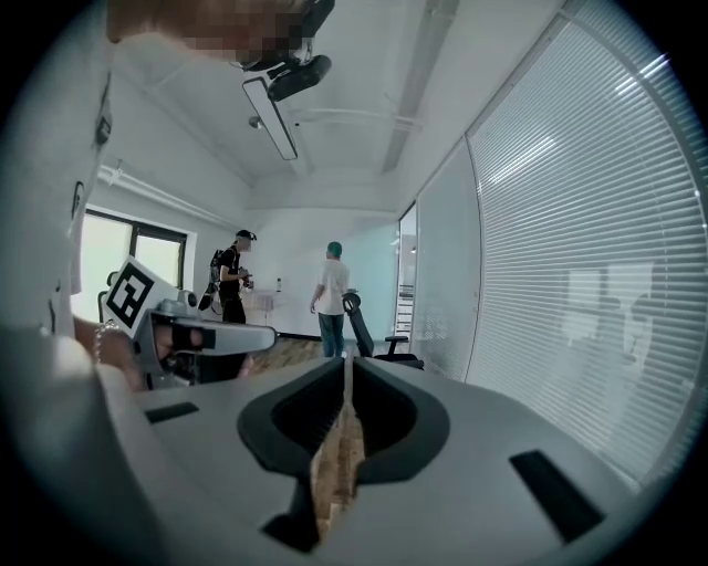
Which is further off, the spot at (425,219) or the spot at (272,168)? the spot at (272,168)
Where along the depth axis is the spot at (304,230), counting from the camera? ~3.16 m
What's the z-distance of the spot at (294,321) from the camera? ~3.14 m
